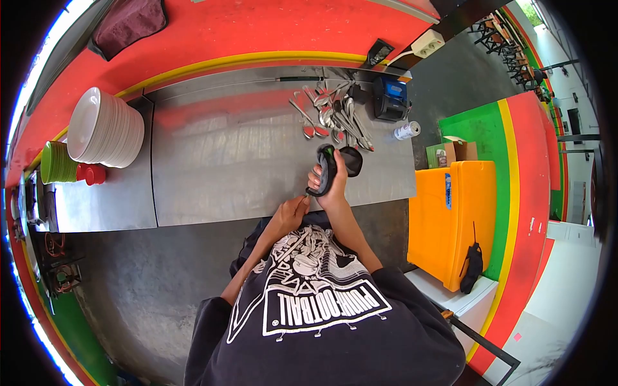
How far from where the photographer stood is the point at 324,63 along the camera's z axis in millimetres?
554

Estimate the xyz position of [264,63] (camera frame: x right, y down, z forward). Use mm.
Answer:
(-135, -419, 523)

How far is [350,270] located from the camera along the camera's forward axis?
0.32m

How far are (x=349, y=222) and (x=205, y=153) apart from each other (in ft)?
1.85

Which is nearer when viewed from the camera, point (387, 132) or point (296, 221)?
point (296, 221)

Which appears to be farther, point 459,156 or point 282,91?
point 459,156

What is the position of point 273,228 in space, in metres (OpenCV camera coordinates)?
(-0.070, 0.072, 0.399)

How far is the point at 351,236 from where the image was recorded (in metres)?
0.41

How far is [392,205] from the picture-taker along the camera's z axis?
1.55 meters

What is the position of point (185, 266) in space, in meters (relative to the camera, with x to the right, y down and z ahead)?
(-1.064, 0.641, 1.407)

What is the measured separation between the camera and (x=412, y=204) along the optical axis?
1.57 m

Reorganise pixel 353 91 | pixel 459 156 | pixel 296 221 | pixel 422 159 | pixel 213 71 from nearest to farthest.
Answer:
pixel 296 221, pixel 213 71, pixel 353 91, pixel 459 156, pixel 422 159

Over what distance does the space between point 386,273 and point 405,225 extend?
144.5 centimetres

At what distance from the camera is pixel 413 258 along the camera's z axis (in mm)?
1572

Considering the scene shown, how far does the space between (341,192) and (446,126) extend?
1.92 metres

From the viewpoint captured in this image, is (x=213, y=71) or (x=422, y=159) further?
(x=422, y=159)

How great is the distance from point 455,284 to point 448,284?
0.188 feet

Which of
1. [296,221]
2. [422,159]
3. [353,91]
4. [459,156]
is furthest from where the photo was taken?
[422,159]

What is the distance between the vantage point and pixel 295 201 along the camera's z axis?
1.432ft

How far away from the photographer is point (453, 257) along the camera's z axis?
103.6 cm

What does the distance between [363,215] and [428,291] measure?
2.780ft

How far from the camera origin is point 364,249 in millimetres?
408

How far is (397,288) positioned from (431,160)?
1684 millimetres
